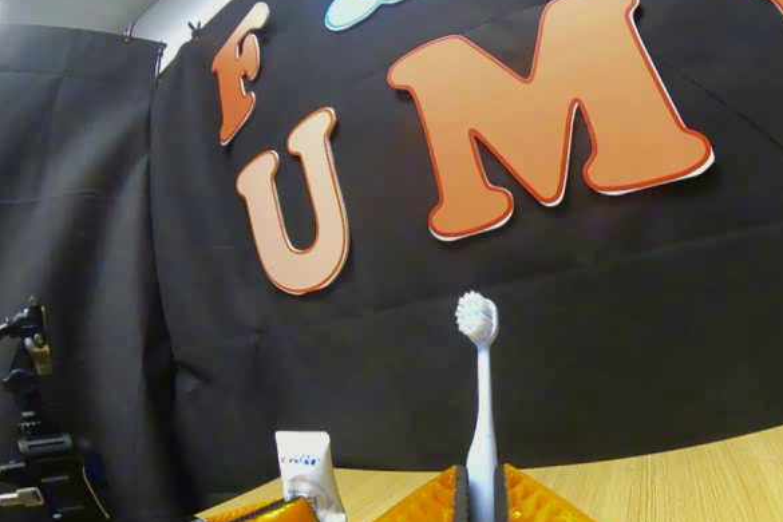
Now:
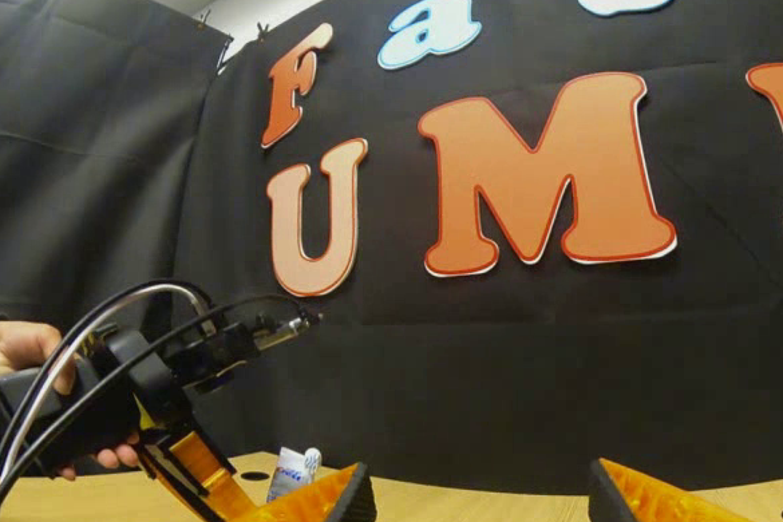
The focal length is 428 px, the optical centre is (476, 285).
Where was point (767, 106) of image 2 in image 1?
[770, 6]
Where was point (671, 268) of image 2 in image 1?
[712, 186]
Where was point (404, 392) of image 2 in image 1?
[441, 375]
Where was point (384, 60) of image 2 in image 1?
[333, 23]
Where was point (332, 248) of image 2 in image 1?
[322, 233]
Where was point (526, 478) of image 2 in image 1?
[598, 445]
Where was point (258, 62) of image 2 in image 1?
[198, 60]
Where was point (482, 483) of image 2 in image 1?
[550, 459]
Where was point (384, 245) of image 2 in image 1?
[379, 217]
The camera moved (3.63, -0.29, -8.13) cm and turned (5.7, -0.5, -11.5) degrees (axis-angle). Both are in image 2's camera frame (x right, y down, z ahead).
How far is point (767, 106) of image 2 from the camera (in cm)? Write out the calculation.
Match in image 1: (770, 6)
Lens distortion: too large to triangulate
Depth ~ 41.8 cm
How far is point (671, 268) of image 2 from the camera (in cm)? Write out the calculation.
Match in image 1: (712, 186)
Lens distortion: too large to triangulate
Depth ~ 49.0 cm
